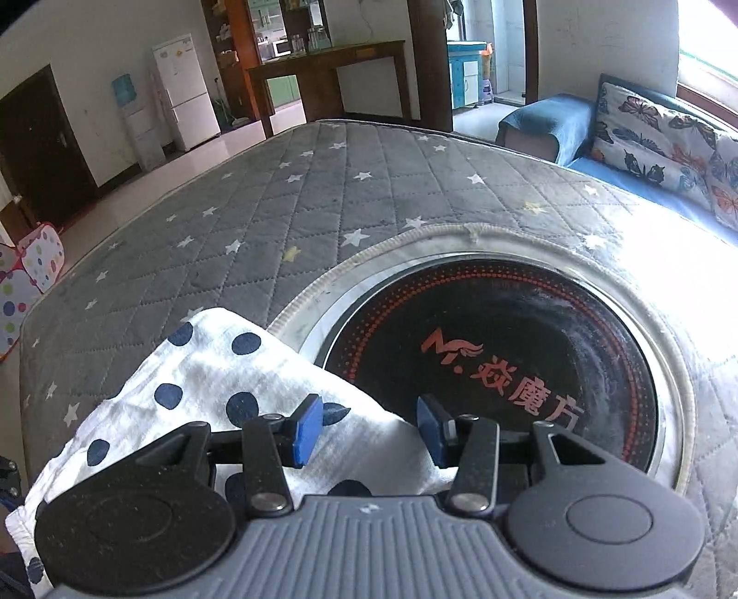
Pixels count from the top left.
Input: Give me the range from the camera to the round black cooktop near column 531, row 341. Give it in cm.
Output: 21.8
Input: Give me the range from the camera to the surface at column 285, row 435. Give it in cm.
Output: 9.3
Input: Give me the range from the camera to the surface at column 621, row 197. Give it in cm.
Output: 32.8
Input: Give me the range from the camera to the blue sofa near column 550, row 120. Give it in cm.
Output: 89.6
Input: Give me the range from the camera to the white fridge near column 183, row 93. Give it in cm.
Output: 272.4
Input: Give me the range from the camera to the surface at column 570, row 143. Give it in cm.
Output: 96.8
